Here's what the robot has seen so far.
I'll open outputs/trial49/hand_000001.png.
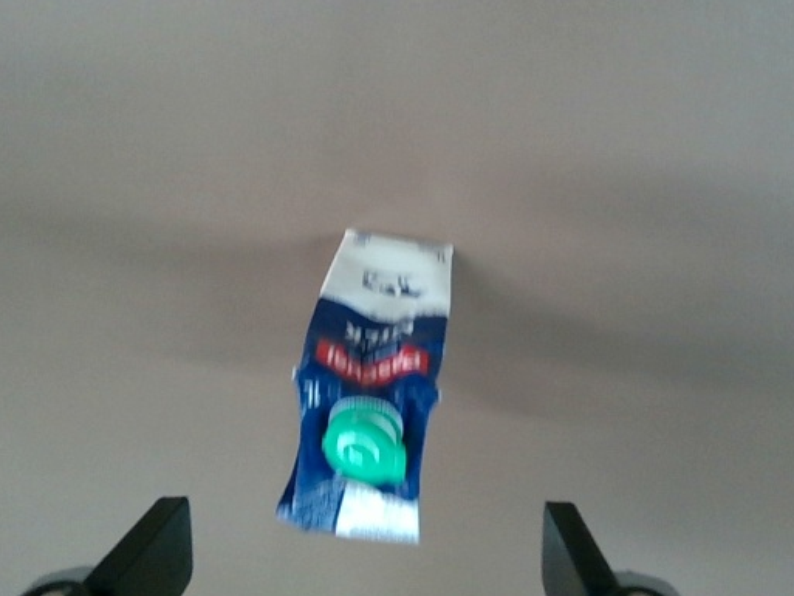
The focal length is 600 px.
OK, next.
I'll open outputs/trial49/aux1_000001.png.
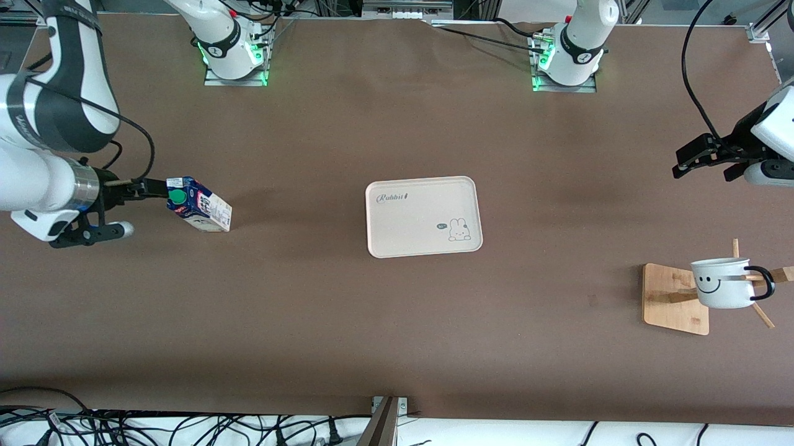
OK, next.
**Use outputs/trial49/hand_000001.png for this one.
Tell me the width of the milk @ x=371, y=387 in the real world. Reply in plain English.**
Close to 59mm.

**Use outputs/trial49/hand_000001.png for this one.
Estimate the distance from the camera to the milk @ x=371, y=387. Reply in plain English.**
Its depth is about 251mm.

